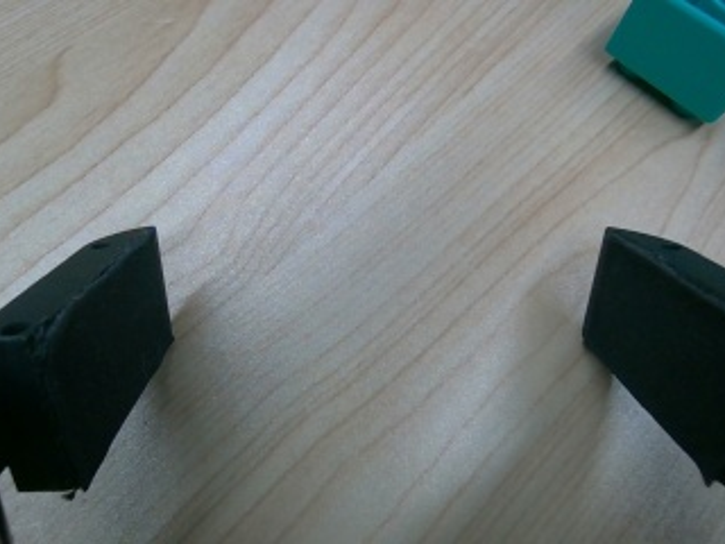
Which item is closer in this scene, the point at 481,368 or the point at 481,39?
the point at 481,368

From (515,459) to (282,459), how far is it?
0.143 ft

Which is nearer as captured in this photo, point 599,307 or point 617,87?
point 599,307

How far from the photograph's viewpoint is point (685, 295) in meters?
0.065

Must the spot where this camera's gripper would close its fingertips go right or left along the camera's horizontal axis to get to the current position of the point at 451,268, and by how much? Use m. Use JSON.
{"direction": "right", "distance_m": 0.018}

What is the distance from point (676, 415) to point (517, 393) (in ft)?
0.105

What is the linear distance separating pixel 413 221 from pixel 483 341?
1.19 inches

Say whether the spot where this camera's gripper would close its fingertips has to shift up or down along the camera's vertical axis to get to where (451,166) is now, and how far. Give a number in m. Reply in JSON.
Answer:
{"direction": "up", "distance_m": 0.020}

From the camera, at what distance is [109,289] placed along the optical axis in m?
0.063

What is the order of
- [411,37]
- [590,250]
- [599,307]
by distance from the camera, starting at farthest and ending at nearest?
[411,37]
[590,250]
[599,307]

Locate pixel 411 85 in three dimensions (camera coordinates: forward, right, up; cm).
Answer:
(12.4, 1.2, 4.7)

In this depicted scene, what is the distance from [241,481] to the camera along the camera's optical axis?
89mm

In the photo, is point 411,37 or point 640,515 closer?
point 640,515

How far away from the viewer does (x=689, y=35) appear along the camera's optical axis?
4.24 inches

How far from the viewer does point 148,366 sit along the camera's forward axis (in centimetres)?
7.5

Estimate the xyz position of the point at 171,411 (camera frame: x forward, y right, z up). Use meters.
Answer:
(0.093, -0.037, -0.027)

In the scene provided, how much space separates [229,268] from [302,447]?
4.0 cm

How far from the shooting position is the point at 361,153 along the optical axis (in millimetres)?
116

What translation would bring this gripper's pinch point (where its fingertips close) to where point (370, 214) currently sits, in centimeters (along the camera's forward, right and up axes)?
(0.2, 0.0, 0.8)

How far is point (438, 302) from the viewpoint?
10.3 centimetres

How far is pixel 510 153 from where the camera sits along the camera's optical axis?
0.388ft

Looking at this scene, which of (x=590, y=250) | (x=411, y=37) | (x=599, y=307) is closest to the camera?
(x=599, y=307)

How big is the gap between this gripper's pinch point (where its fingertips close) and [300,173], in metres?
0.025

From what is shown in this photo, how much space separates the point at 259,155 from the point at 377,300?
45 mm

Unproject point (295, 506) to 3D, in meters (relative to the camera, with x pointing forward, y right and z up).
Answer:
(0.087, -0.012, -0.042)

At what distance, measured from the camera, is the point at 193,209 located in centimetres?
10.9
